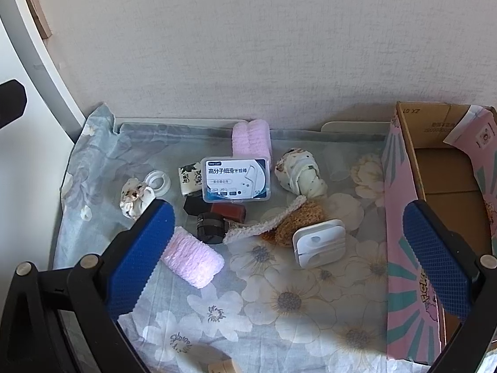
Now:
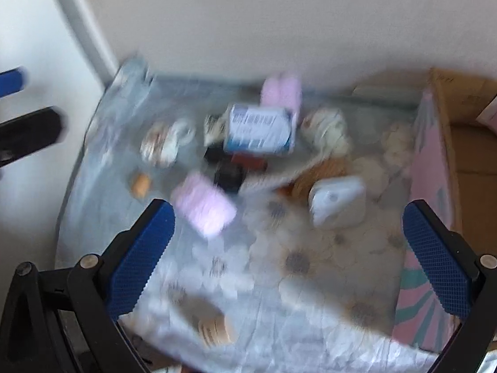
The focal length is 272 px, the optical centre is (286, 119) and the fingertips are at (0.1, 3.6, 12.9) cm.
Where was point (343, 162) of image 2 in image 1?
[319, 203]
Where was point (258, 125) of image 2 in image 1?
[233, 175]
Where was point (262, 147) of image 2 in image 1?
[239, 195]
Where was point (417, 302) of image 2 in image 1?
[406, 321]
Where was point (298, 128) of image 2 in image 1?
[272, 173]
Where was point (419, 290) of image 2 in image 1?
[406, 311]
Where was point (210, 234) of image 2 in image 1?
[202, 284]
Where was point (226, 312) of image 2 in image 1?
[231, 355]
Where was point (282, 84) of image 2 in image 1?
[251, 128]
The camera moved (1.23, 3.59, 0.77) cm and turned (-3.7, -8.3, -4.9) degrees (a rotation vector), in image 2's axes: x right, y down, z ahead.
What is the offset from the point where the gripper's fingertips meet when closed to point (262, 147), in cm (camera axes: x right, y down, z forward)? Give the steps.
Same point in image 1: (239, 195)
Lens distortion: too large to triangulate
Depth by eye ≈ 32.0 cm
Right of the camera = (x - centre x) × depth / focal length = (262 - 286) × 32.0 / 272 = -2.8 cm
Down from the camera = (y - centre y) × depth / focal length = (147 - 119) × 32.0 / 272 = 3.3 cm
Offset = (right, down, depth) - fingertips = (-2.8, 3.3, 32.0) - (0.1, 3.6, 12.9) = (-2.9, -0.3, 19.1) cm
If I closed now, would that point be between the fingertips? no
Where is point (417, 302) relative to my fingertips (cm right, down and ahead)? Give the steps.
Same point in image 1: (406, 321)
Lens distortion: too large to triangulate
Depth by eye ≈ 16.6 cm
Right of the camera ≈ 10.8 cm
Down from the camera ≈ 14.9 cm
Offset = (right, down, depth) - fingertips = (10.8, 14.9, 16.6) - (0.1, 3.6, 12.9) = (10.7, 11.3, 3.7) cm
If I closed now, would that point be between the fingertips? no
